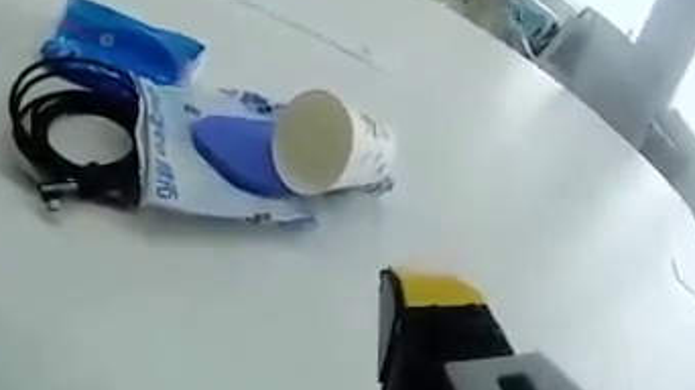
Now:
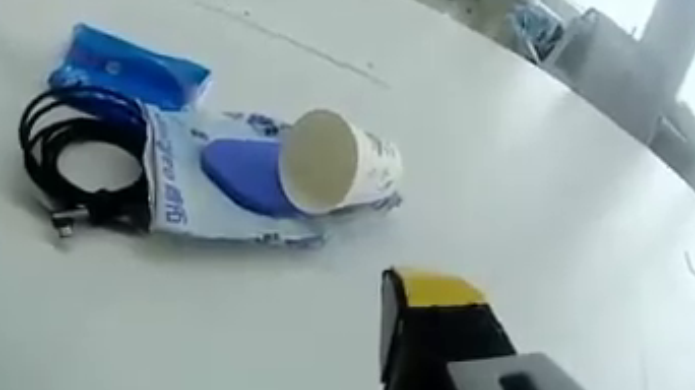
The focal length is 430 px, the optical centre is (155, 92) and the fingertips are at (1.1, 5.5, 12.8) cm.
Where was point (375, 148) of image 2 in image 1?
[370, 131]
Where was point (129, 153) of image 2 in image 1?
[120, 127]
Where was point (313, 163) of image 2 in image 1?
[307, 143]
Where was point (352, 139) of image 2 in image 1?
[347, 120]
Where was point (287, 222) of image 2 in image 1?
[279, 202]
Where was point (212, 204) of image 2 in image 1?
[204, 181]
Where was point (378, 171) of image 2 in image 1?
[373, 154]
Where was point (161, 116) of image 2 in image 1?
[154, 90]
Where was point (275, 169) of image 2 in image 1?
[268, 148]
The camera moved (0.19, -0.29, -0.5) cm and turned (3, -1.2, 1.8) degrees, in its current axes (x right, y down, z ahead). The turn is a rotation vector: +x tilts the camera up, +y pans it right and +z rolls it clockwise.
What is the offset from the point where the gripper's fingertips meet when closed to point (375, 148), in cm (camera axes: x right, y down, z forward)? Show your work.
Match in image 1: (370, 131)
Lens distortion: too large to triangulate
Depth by eye ~ 26.6 cm
Right of the camera ~ 15.1 cm
Down from the camera ~ 3.9 cm
From the fingertips = (right, down, depth) - fingertips = (15.1, 3.9, 26.6) - (1.1, 5.5, 12.8) = (14.0, -1.6, 13.8) cm
Is that point where the fingertips would close? no
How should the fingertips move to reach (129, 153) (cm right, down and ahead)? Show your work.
Match in image 1: (120, 127)
Lens distortion: small
With the camera's turn undone = (120, 127) rotated by (-3, 1.2, -1.8) degrees = (130, 151)
Disparity in y = 151 - 153 = -2 px, too small to triangulate
Depth by eye ~ 33.5 cm
Right of the camera = (x - centre x) * depth / focal length = (129 - 155) * 33.5 / 430 = -2.0 cm
Down from the camera = (y - centre y) * depth / focal length = (153 - 92) * 33.5 / 430 = 4.8 cm
From the fingertips = (right, down, depth) - fingertips = (-2.0, 4.8, 33.5) - (1.1, 5.5, 12.8) = (-3.1, -0.7, 20.7) cm
Is that point where the fingertips would close? no
